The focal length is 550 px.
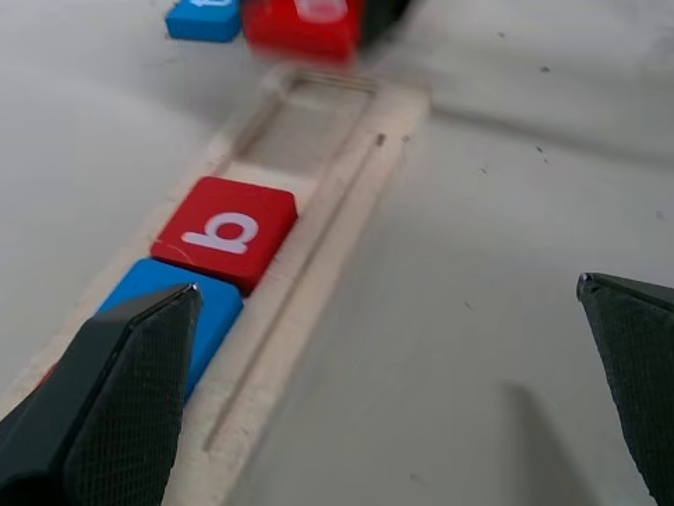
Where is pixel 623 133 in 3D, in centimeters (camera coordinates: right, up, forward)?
(9.0, 3.8, 17.1)

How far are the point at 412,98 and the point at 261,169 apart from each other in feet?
0.186

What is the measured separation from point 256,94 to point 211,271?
84 mm

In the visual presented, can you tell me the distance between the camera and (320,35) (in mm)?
139

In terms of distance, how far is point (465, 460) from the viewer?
0.357 feet

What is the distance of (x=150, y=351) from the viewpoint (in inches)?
3.10

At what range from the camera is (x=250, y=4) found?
5.86 inches

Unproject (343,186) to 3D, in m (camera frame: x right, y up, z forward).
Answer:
(0.002, 0.019, 0.159)

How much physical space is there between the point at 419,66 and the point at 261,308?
0.119 meters

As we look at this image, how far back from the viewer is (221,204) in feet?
0.490

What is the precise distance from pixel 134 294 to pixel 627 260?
0.123m

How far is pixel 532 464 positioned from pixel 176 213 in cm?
10.6

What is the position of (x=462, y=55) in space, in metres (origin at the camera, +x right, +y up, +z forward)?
(0.047, 0.074, 0.206)

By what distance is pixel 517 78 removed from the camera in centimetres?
19.4

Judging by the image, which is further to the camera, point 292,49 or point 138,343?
point 292,49

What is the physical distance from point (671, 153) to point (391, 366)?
113mm

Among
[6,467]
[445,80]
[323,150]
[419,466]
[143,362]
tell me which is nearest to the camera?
[6,467]

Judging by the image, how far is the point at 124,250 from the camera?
0.496ft

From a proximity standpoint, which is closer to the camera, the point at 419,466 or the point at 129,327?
the point at 129,327

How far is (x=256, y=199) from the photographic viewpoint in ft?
0.491

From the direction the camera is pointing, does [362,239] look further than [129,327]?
Yes

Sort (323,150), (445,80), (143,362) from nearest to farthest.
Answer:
(143,362) → (323,150) → (445,80)

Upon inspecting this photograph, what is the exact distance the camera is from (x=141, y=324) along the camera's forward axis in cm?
7.8
